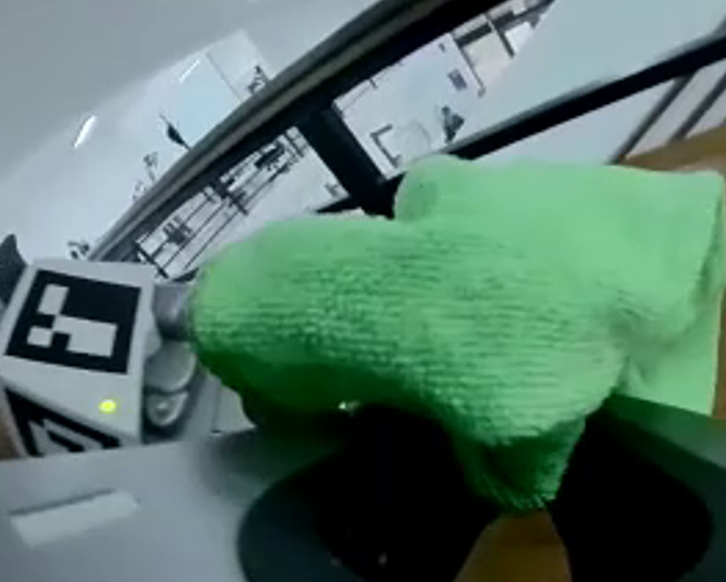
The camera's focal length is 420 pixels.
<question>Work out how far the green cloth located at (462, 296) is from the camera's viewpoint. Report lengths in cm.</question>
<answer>7.3 centimeters.</answer>
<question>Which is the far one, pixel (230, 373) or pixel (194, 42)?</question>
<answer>Pixel (194, 42) is more distant.</answer>
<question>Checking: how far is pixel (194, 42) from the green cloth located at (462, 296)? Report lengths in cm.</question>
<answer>Best guess: 610.8 centimeters.</answer>
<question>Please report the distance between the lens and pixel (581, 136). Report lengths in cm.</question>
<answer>Looks like 173.1 centimeters.</answer>
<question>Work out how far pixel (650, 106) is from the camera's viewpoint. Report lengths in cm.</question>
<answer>143.3 centimeters or so.</answer>
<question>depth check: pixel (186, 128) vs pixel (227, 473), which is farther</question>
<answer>Pixel (186, 128) lies farther out.</answer>
